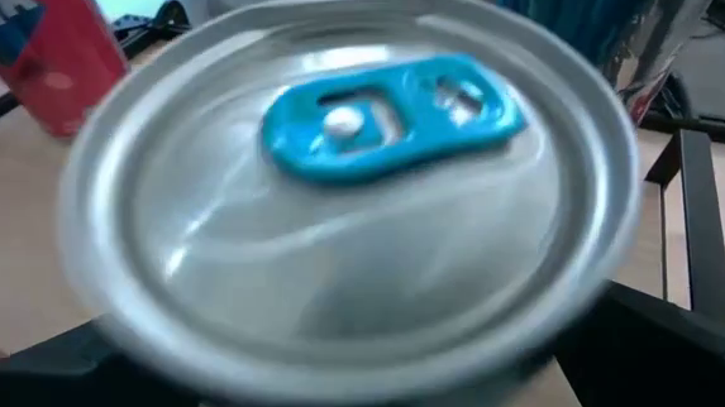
Q: What's the depth to the spot at (254, 116), in millimetres?
A: 82 millimeters
Q: What's the depth to the spot at (233, 86), in millimetres?
A: 87 millimeters
Q: What's the depth to the spot at (416, 158), in millimetres?
A: 74 millimeters
